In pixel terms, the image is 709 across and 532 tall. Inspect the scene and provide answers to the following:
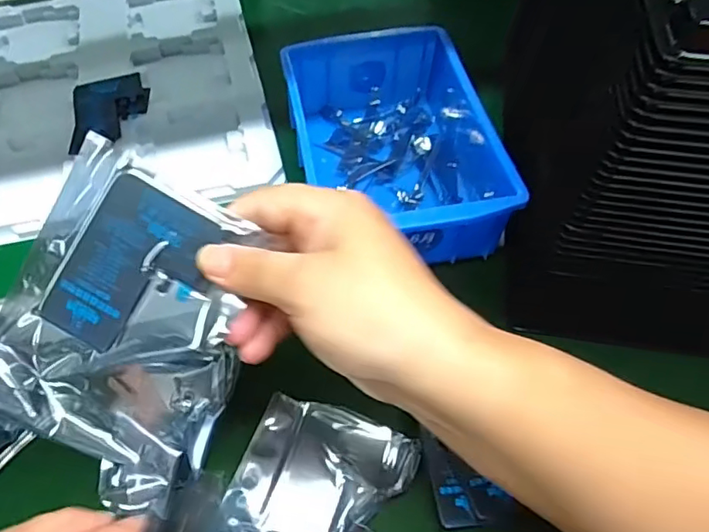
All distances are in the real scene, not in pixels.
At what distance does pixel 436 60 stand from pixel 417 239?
0.189 meters

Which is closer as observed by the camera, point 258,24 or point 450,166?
point 450,166

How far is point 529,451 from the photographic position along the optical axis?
0.210 m

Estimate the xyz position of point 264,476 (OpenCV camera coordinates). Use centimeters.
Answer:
(-5.1, 11.9, 30.5)

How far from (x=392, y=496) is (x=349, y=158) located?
0.257 metres

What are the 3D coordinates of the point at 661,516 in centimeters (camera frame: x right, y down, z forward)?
(10.6, 8.8, 20.7)

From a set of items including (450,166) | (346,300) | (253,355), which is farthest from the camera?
(450,166)

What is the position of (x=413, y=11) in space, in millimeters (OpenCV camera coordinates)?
(60, -274, 634)

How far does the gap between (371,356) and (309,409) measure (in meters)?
0.139

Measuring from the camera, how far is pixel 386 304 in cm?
20.2

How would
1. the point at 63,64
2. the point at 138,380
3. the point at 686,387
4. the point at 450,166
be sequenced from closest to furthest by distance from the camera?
the point at 138,380, the point at 686,387, the point at 450,166, the point at 63,64

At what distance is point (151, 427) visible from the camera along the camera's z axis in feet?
1.024

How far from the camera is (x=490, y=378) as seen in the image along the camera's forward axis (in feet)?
0.670

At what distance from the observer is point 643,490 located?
20.8 cm

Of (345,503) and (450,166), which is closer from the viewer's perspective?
(345,503)

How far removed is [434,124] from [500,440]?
1.091 feet

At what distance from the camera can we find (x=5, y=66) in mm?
527

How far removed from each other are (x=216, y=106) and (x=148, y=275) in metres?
0.302

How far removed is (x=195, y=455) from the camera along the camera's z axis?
31.8 cm

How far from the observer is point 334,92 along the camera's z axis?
1.600ft

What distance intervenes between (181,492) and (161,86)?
1.222 feet

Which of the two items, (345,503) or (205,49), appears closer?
(345,503)

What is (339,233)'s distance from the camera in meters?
0.214
